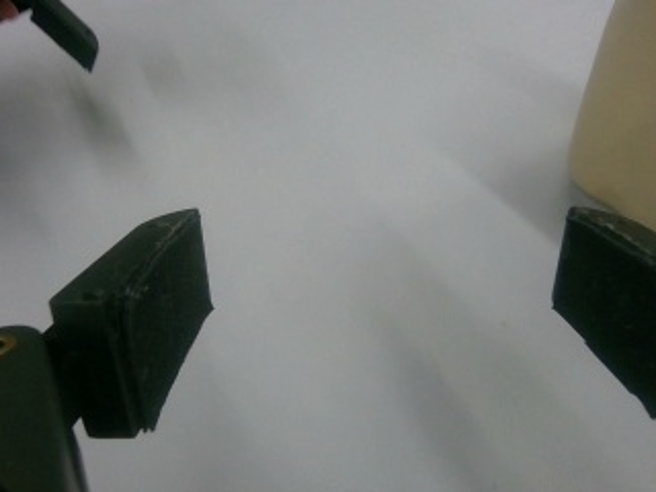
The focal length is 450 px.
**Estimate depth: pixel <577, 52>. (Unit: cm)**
26.2 centimetres.

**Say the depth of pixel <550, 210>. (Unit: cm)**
20.5 centimetres.

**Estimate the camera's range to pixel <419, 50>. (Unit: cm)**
29.2 centimetres.

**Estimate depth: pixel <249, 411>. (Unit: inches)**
7.2 inches.

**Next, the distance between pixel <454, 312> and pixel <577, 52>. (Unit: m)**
0.192 metres.

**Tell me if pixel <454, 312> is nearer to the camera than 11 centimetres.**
No.

